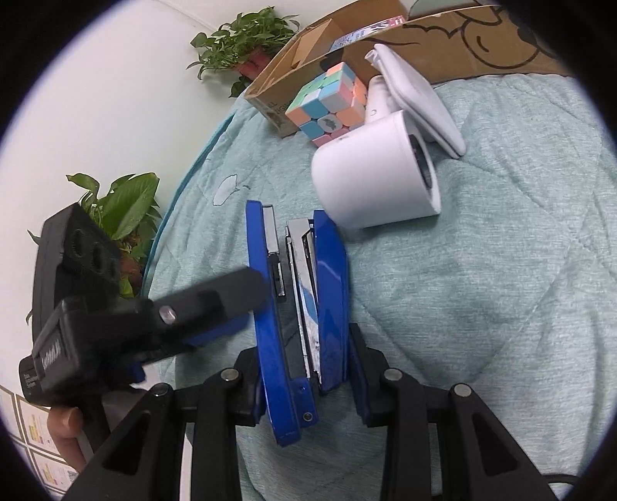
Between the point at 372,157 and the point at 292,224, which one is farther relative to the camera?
the point at 292,224

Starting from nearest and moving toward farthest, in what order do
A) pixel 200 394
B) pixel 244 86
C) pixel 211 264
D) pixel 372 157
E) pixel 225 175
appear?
pixel 200 394 < pixel 372 157 < pixel 211 264 < pixel 225 175 < pixel 244 86

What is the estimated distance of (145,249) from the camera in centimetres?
34.0

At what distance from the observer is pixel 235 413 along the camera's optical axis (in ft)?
0.211

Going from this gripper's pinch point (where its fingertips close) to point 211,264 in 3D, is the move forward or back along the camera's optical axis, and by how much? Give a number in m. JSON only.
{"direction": "forward", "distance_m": 0.092}

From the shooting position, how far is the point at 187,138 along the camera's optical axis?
639mm

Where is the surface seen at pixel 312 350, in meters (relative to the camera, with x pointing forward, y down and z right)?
(0.105, 0.041, 0.001)

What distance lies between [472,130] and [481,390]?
152mm

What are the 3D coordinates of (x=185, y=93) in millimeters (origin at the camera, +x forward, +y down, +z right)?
(583, -592, -432)

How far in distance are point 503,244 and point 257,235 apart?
0.403 feet

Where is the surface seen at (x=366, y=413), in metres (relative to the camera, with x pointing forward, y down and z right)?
(0.066, 0.051, 0.019)

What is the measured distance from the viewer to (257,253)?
0.113 meters

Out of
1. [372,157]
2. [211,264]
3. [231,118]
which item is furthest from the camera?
[231,118]

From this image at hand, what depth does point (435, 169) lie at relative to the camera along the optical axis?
12.2 cm

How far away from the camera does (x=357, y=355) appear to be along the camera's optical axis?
9.2 centimetres

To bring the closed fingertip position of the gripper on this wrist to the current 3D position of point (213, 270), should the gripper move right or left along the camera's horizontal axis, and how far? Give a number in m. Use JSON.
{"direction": "left", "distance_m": 0.094}

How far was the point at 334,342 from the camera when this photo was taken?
0.337 ft

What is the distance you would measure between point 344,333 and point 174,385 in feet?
0.612

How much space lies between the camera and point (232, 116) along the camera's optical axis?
44.2cm

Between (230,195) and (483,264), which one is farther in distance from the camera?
(230,195)

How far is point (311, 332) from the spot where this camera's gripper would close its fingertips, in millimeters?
21

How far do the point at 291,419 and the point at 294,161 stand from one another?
0.730 feet

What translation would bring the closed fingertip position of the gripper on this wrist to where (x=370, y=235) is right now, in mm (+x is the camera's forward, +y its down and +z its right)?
(7, -52, 35)

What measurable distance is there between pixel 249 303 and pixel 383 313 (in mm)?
66

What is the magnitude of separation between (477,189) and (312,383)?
13.2cm

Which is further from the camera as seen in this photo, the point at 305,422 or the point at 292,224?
the point at 292,224

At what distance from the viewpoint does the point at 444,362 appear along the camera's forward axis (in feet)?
0.281
